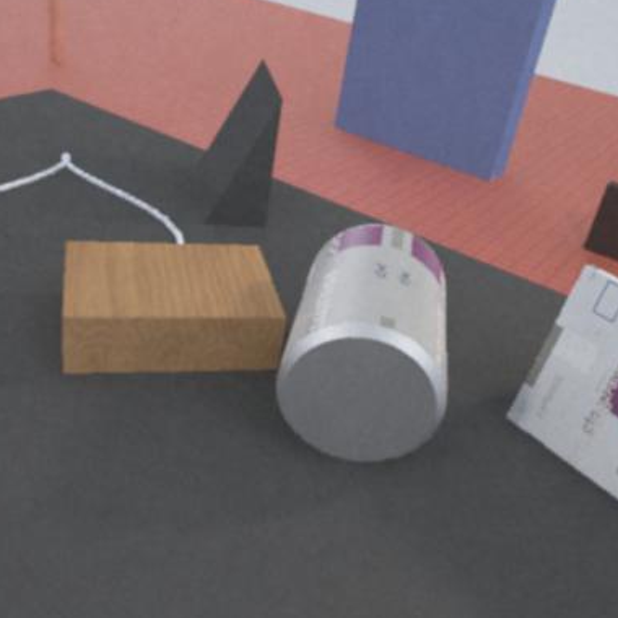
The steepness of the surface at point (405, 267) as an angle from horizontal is 16 degrees.
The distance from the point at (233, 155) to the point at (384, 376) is 27.6 cm.
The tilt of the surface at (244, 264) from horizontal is 0 degrees.
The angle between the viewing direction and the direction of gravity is 59 degrees.
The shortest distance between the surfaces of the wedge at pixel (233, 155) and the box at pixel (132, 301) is 9.4 cm.
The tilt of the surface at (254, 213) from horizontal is 90 degrees.
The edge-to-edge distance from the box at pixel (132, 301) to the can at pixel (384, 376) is 0.5 cm.
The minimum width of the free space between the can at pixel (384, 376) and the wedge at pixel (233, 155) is 12.7 cm.
